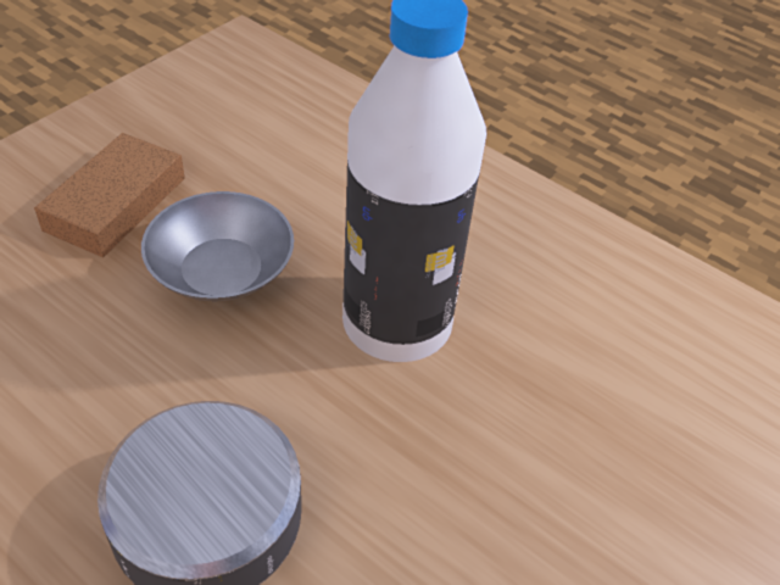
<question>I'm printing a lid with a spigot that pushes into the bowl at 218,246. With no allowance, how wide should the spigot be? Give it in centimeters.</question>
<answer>7.9 centimeters</answer>
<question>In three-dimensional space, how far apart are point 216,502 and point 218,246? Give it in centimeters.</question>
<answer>18.1 centimeters</answer>
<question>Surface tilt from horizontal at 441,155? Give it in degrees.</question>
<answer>65°</answer>
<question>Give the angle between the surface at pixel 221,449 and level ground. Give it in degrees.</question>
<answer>0°</answer>
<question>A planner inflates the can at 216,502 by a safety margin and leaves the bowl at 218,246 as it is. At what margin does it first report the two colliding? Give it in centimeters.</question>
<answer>6.7 centimeters</answer>
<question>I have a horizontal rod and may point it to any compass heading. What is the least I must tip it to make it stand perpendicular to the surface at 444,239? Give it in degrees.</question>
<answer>0°</answer>
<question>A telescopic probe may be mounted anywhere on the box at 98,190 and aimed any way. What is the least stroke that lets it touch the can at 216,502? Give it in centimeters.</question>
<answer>13.6 centimeters</answer>
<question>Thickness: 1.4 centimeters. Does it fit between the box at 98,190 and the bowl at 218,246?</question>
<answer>yes</answer>
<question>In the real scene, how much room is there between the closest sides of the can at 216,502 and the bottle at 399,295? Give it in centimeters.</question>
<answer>7.8 centimeters</answer>
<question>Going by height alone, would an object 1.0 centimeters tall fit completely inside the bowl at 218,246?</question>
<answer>yes</answer>
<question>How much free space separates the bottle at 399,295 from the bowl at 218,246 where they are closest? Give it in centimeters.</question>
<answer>3.2 centimeters</answer>
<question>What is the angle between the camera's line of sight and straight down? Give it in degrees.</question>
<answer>42°</answer>
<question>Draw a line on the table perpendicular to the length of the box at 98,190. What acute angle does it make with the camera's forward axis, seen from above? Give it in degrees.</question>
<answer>64°</answer>
